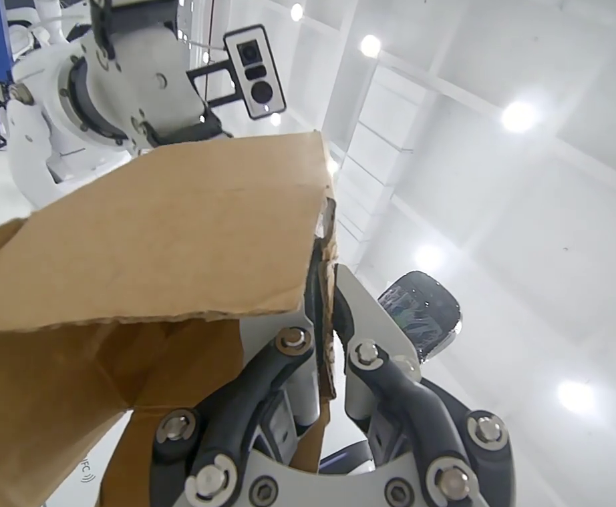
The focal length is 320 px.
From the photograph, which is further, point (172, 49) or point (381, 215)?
point (381, 215)

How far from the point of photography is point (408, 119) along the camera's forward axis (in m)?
4.438

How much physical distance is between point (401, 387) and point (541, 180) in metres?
4.601

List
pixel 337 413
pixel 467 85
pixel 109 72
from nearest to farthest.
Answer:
pixel 109 72 → pixel 337 413 → pixel 467 85

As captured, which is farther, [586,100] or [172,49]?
[586,100]

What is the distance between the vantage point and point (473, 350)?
173.10 inches

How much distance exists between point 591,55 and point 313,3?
13.101 feet

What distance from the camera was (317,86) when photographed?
17.550ft

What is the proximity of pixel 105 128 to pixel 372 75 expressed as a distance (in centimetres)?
535.2

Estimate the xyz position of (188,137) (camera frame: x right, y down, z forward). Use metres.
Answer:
(-0.076, -0.074, 0.210)

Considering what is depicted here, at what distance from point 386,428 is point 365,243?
17.800ft

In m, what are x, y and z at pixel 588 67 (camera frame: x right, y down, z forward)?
(3.017, -2.031, 3.168)

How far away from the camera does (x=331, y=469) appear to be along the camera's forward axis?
1.327ft

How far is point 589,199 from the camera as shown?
10.907ft

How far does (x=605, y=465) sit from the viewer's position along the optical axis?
11.053ft

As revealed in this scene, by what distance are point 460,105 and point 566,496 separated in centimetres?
548.7

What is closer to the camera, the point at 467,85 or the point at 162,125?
the point at 162,125

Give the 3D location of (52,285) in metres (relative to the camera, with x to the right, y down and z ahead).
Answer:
(-0.054, 0.007, 0.068)

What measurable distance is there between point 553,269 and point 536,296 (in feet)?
1.320

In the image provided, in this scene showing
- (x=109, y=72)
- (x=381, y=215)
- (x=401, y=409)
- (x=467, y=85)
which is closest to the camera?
(x=401, y=409)

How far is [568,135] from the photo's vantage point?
11.209ft

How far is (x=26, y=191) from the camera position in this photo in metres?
0.313

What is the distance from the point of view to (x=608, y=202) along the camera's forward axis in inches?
125.82
